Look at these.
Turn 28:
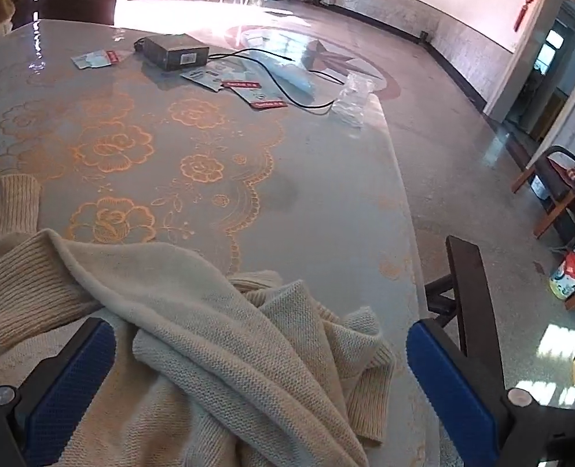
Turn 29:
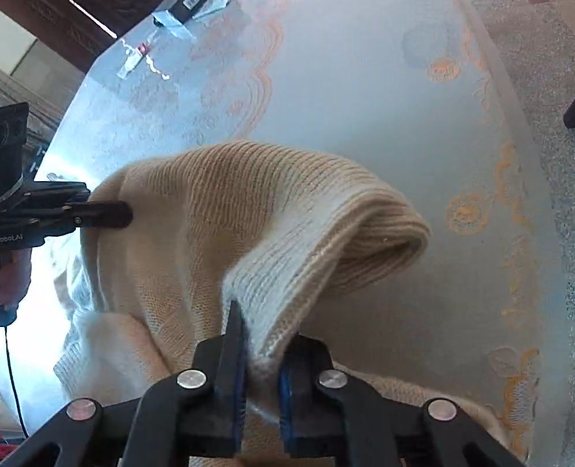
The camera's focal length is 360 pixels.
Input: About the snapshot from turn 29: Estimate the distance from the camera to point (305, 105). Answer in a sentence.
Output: I'd estimate 36.0cm.
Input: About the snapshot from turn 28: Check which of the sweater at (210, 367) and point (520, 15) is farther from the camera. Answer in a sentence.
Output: Point (520, 15), it's more distant.
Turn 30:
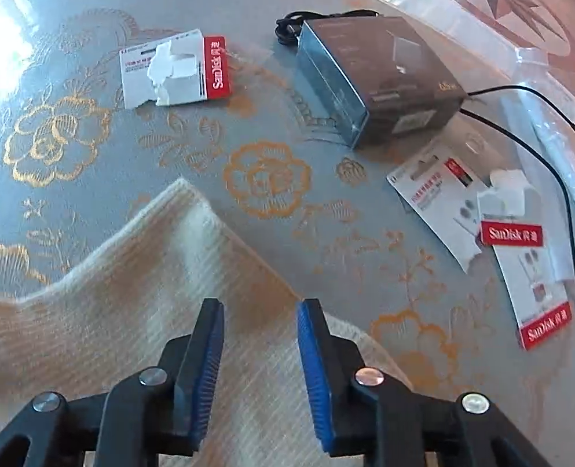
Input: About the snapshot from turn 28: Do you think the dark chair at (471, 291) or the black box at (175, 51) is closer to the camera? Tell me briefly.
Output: the black box
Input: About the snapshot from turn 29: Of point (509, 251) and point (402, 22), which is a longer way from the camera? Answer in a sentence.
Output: Point (402, 22) is the more distant one.
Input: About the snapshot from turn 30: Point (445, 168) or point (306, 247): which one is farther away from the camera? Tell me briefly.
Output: point (445, 168)
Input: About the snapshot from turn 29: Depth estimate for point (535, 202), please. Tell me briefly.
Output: 20.4cm, roughly.
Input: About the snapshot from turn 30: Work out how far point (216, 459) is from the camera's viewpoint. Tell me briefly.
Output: Close to 14.1cm.
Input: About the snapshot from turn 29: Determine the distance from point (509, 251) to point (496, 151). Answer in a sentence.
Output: I'd say 7.9cm.
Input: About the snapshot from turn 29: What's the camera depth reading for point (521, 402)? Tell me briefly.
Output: Looks like 16.3cm.
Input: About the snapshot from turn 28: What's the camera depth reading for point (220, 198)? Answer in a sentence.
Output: That's 40.4cm.
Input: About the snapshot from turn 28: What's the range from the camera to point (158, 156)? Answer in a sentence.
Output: The camera is 42.4cm from point (158, 156).
